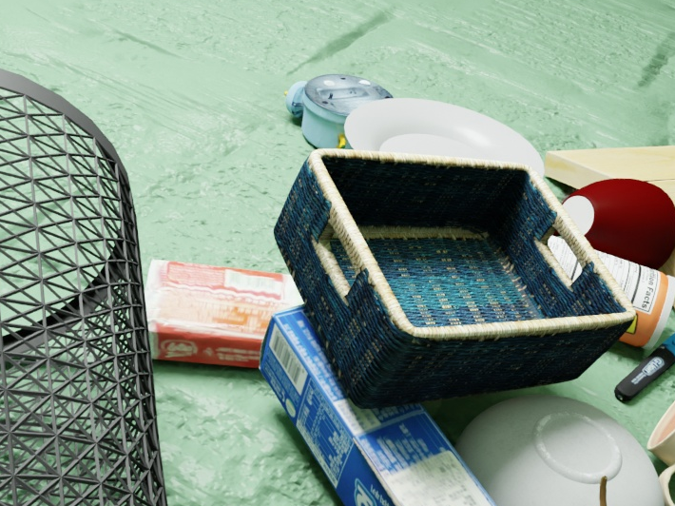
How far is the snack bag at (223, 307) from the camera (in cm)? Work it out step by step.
Edge pixels: (145, 285), (302, 303)
Physical size: about 10.9 cm
Size in pixels = sqrt((302 - 145)^2 + (303 - 285)^2) = 158 px
Focal length: about 870 px
Depth = focal length * physical size / size in pixels = 870 * 10.9 / 158 = 60.0 cm
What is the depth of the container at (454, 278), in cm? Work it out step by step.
Edge pixels: (292, 278), (614, 280)
Physical size: about 20.0 cm
Size in pixels = sqrt((614 - 292)^2 + (280 - 278)^2) = 322 px
Depth = focal length * physical size / size in pixels = 870 * 20.0 / 322 = 54.0 cm
